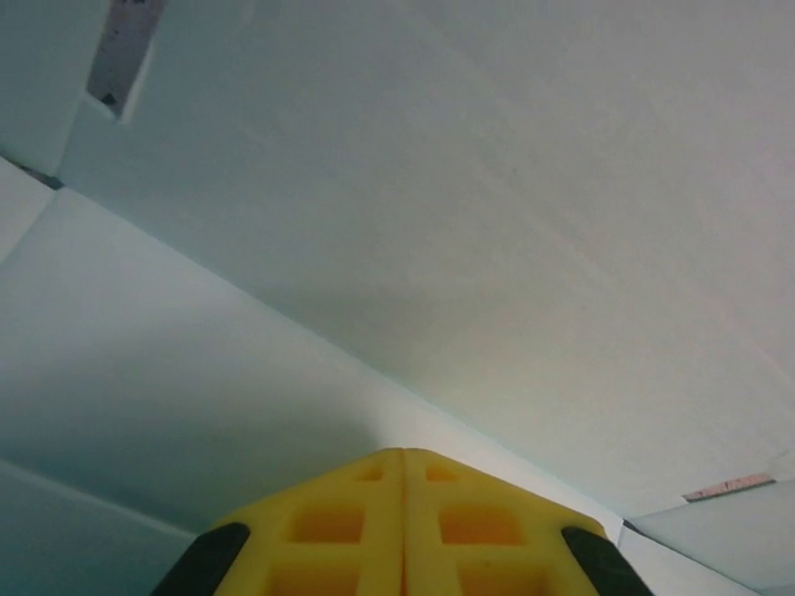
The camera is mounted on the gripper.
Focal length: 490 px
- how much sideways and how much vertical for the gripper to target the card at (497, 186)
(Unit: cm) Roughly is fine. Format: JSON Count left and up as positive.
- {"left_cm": -1, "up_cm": 6}
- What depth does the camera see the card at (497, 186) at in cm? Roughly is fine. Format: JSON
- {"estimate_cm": 7}
